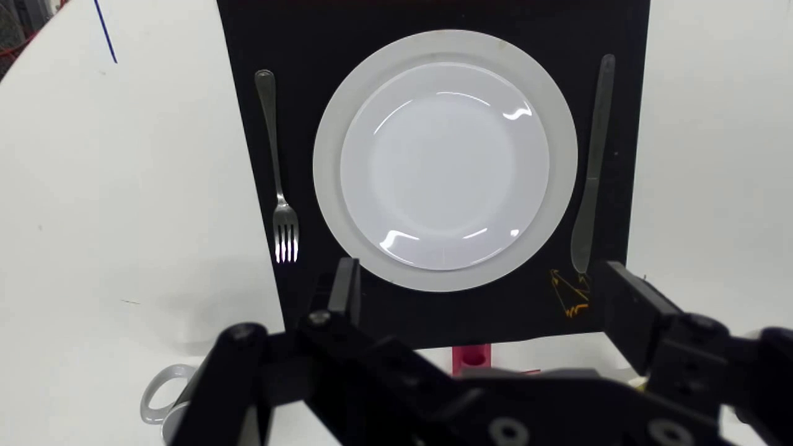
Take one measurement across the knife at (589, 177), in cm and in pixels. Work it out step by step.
True size ≈ 21.1 cm
Edge pixels: (577, 270), (607, 54)
Apparent size = √((607 − 577)² + (270 − 54)²) = 218 px
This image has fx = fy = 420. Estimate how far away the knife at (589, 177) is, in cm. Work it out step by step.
Depth = focal length × true size ÷ apparent size = 420 × 21.1 ÷ 218 = 40.7 cm
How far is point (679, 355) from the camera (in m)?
0.095
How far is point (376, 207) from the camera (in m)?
0.409
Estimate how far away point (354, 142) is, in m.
0.390
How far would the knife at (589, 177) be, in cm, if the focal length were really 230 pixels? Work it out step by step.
Depth = focal length × true size ÷ apparent size = 230 × 21.1 ÷ 218 = 22.3 cm
